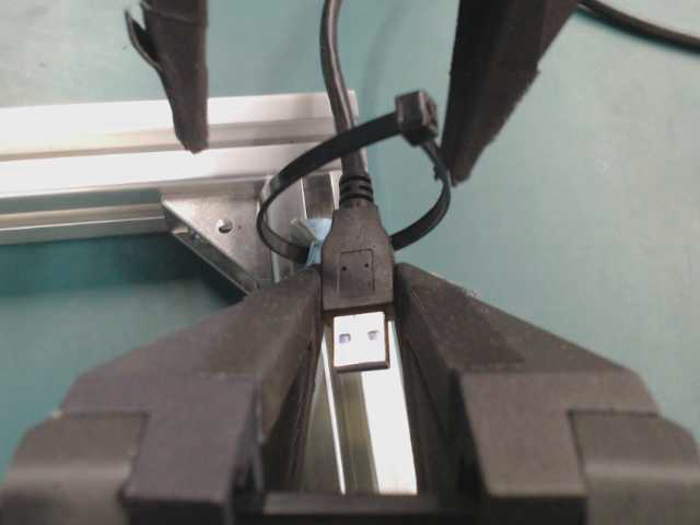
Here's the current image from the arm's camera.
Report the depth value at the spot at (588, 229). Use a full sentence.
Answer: The distance between the lens and the spot at (588, 229) is 9.1 inches.
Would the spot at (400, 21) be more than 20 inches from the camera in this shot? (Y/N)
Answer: N
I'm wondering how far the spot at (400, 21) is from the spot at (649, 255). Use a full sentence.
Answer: The actual distance between the spot at (649, 255) and the spot at (400, 21) is close to 4.9 inches.
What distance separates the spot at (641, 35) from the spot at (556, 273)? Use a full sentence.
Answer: The spot at (556, 273) lies at a distance from the spot at (641, 35) of about 4.6 inches.
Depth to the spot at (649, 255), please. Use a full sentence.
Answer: The picture puts the spot at (649, 255) at a depth of 9.0 inches.
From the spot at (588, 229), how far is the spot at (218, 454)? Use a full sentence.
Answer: The straight-line distance between the spot at (588, 229) and the spot at (218, 454) is 7.6 inches.
